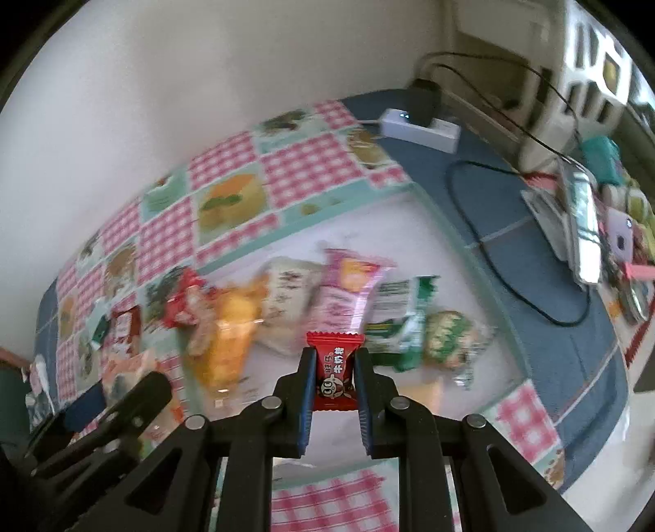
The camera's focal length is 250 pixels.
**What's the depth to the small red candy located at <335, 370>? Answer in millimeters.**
about 114 millimeters

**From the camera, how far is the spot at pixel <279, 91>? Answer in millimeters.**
about 349 millimeters

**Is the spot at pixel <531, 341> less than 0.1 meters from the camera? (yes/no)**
no

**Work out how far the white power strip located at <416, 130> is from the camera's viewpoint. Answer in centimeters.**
about 29.8 centimeters

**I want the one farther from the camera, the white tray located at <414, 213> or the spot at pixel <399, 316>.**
the white tray located at <414, 213>

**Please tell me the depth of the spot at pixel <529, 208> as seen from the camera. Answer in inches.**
about 9.7 inches

